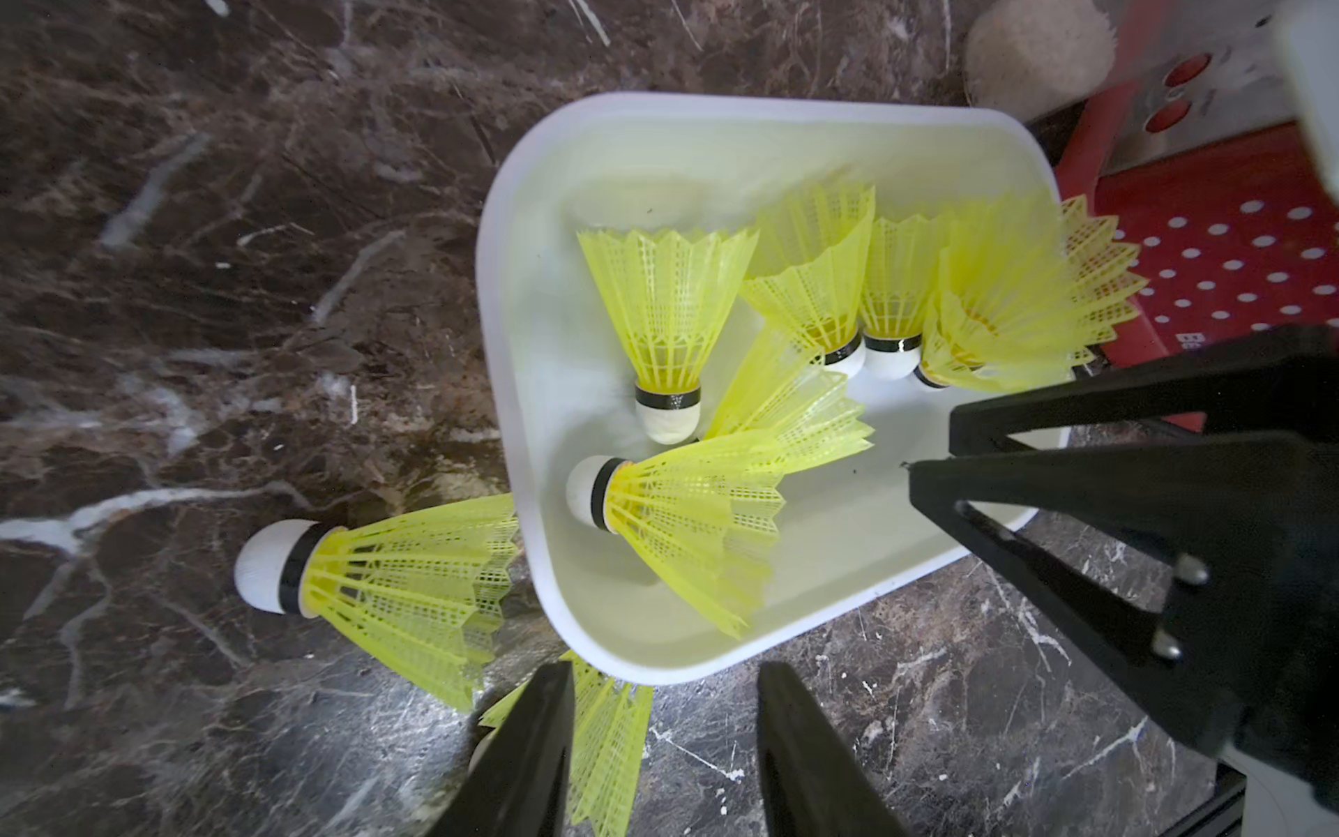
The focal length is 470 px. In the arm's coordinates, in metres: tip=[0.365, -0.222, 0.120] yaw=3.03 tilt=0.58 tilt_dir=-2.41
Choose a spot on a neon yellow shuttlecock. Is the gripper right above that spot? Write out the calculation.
Neon yellow shuttlecock: pixel (406, 582)
Where the gripper would land: (560, 536)
Gap right in the image ≈ -0.051 m
Gap up in the image ≈ 0.005 m, after correcting for the viewing angle (in raw pixels, the point is below the landing spot)
Image right, in the arm's axes = (cos(yaw), sin(yaw)) = (cos(3.03), sin(3.03)) = (-0.994, 0.111)
Image up, in the arm's axes = (-sin(yaw), cos(yaw)) = (-0.111, -0.994)
Move = gap right × image right + gap up × image up = -0.051 × (-0.994, 0.111) + 0.005 × (-0.111, -0.994) = (0.050, -0.011) m
Target = tip + move = (0.365, -0.222) + (0.050, -0.011) = (0.415, -0.233) m
Distance to move = √(0.050² + (-0.011)²) = 0.051 m
Lined up (within 0.02 m)? 0.051 ≥ 0.02, so no
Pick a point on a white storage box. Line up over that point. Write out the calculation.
White storage box: pixel (634, 158)
Where the gripper would land: (560, 536)
Gap right in the image ≈ 0.015 m
Gap up in the image ≈ 0.123 m
Image right, in the arm's axes = (cos(yaw), sin(yaw)) = (cos(3.03), sin(3.03)) = (-0.994, 0.111)
Image up, in the arm's axes = (-sin(yaw), cos(yaw)) = (-0.111, -0.994)
Move = gap right × image right + gap up × image up = 0.015 × (-0.994, 0.111) + 0.123 × (-0.111, -0.994) = (-0.029, -0.121) m
Target = tip + move = (0.365, -0.222) + (-0.029, -0.121) = (0.336, -0.343) m
Distance to move = √((-0.029)² + (-0.121)²) = 0.124 m
Lined up already (within 0.02 m)? 0.124 ≥ 0.02, so no
